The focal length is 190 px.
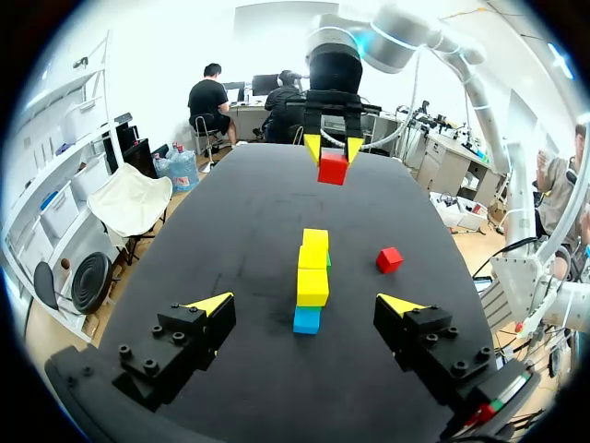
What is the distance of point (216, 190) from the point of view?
0.461 m

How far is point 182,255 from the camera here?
0.990 ft

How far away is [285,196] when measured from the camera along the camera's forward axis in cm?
45.7

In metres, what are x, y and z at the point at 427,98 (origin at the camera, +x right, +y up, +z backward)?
(1.863, 1.928, -2.018)

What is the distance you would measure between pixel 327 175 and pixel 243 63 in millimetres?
3154

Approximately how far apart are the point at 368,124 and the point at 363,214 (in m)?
2.608

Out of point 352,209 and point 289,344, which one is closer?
point 289,344

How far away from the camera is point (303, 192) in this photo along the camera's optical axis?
1.552 ft

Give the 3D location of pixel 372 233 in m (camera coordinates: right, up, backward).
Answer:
(0.140, -0.016, -0.377)

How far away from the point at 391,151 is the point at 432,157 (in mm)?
963

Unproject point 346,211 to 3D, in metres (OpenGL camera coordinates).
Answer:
(0.094, 0.031, -0.427)

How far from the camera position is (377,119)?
2.340 metres

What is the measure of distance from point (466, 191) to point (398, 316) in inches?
100.03

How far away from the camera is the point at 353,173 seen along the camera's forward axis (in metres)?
0.576

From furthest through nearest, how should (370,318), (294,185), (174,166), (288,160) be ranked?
(174,166) > (288,160) > (294,185) > (370,318)

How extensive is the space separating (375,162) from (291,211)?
433mm

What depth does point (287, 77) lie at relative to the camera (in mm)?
1509

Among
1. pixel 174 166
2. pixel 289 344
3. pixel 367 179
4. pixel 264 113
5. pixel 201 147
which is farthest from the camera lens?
pixel 201 147

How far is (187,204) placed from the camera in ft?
1.349

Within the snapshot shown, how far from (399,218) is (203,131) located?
2.220 meters

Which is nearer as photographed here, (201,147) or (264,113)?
(264,113)

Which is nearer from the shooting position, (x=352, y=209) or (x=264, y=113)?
(x=352, y=209)

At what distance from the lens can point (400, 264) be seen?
0.298 m
